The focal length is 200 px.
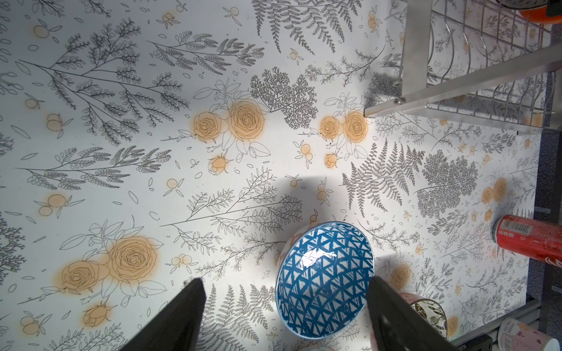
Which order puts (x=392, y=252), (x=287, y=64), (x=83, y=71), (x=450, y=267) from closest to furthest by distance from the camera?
1. (x=83, y=71)
2. (x=287, y=64)
3. (x=392, y=252)
4. (x=450, y=267)

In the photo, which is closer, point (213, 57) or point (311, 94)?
point (213, 57)

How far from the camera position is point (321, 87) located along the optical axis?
0.246m

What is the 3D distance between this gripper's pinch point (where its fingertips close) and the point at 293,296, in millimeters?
158

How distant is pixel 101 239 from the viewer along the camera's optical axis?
184 millimetres

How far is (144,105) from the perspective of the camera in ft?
0.612

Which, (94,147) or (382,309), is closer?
(382,309)

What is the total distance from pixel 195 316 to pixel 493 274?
0.589 metres

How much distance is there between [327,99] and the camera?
250mm

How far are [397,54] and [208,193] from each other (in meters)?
0.310

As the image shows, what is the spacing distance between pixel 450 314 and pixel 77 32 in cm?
64.0

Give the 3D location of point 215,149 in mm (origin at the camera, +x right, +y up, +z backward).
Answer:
(-73, 25, -211)

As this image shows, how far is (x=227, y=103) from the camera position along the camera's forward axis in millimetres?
211

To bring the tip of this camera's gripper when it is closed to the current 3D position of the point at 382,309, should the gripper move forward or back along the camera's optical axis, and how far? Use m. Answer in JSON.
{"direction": "back", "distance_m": 0.020}

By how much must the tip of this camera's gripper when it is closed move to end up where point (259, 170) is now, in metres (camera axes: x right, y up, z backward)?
(-0.028, 0.055, -0.134)

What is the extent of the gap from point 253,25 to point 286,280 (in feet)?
0.886

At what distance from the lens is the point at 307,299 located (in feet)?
0.778

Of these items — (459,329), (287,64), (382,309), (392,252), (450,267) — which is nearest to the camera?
(382,309)

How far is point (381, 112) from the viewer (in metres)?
0.245

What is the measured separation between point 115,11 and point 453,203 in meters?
0.513

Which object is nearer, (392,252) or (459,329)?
(392,252)

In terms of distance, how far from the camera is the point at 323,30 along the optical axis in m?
0.241

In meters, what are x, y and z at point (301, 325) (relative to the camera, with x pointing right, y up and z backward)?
(0.018, -0.147, -0.206)

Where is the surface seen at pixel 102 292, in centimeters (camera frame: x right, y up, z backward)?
(-17.3, -10.5, -18.7)

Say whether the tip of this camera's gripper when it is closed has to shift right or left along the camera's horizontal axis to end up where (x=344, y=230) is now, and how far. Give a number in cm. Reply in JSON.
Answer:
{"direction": "right", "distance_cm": 6.9}

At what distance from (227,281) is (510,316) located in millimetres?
647

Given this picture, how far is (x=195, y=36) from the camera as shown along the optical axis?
0.643 feet
